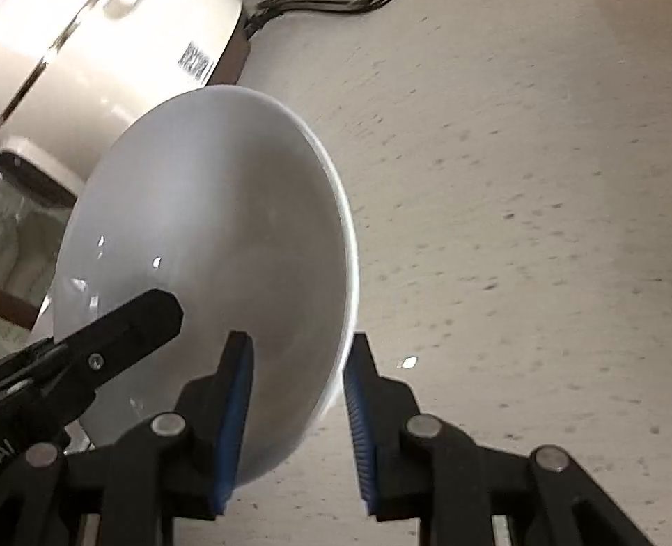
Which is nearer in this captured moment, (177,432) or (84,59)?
(177,432)

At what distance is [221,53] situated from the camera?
1.011 ft

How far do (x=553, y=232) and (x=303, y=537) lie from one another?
173mm

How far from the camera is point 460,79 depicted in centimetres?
23.6

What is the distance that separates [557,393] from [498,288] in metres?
0.052

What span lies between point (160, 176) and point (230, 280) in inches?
1.98

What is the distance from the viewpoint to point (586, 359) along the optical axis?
0.478 ft

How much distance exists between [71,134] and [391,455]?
0.959 feet

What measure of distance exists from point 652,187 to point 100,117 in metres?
0.333

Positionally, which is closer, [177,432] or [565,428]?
[177,432]

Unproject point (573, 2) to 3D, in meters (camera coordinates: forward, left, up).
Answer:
(0.219, -0.170, 0.181)

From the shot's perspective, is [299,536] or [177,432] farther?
[299,536]

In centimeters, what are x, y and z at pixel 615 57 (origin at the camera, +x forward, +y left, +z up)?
(18.9, -16.8, 12.2)

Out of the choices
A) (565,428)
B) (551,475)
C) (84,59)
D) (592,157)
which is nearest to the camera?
(551,475)

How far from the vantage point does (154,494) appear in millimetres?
58

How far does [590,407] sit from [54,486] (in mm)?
167

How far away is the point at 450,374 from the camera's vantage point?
6.72 inches

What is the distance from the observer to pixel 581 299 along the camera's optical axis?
0.513 feet

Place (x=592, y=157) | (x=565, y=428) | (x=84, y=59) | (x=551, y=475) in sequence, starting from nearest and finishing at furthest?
1. (x=551, y=475)
2. (x=565, y=428)
3. (x=592, y=157)
4. (x=84, y=59)

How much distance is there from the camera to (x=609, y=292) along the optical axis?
151mm

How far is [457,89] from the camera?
23.4cm

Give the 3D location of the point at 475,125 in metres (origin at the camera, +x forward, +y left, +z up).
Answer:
(0.218, -0.078, 0.079)

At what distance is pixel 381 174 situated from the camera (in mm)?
233
